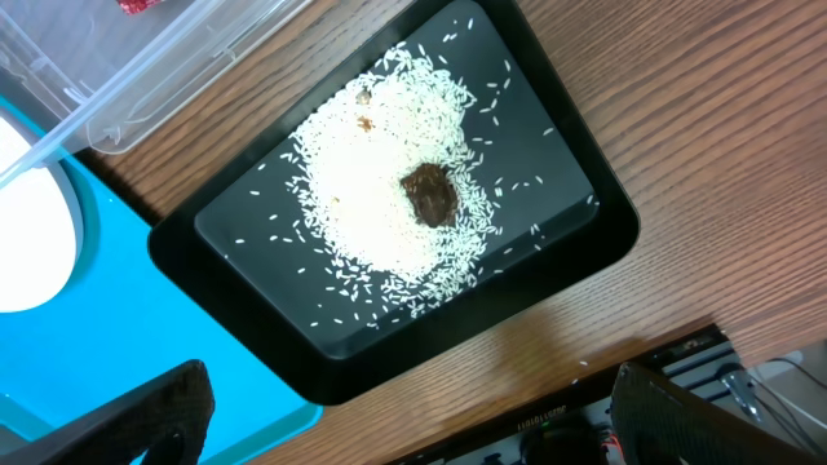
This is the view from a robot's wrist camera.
Q1. L/R offset to the black tray at (x=331, y=359) from the tips? [centimetres] No need to be exact.
A1. left 7

Q2. What's the along-axis gap between the gripper tips and the black tray at (x=331, y=359)? [centimetres] No need to be exact. Digits only.
A2. 21

